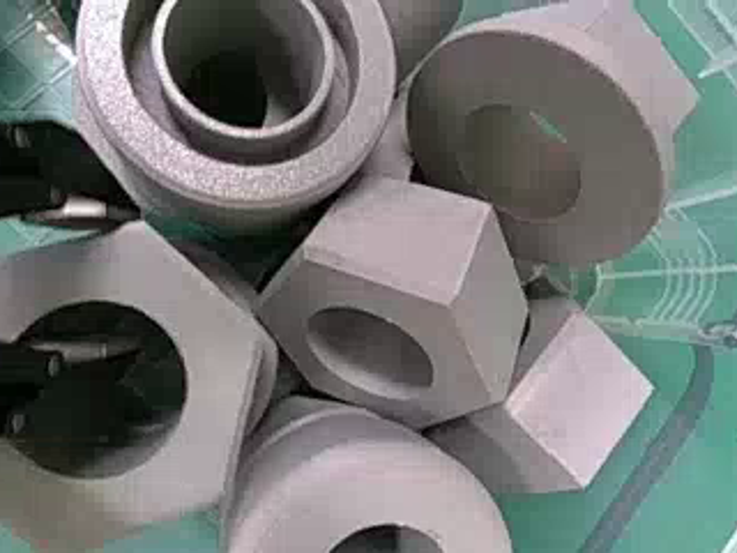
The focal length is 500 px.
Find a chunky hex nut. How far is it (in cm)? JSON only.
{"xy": [390, 309], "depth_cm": 15.8}
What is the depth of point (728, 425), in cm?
17.1
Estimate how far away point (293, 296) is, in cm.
17.7
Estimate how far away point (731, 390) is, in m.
0.180
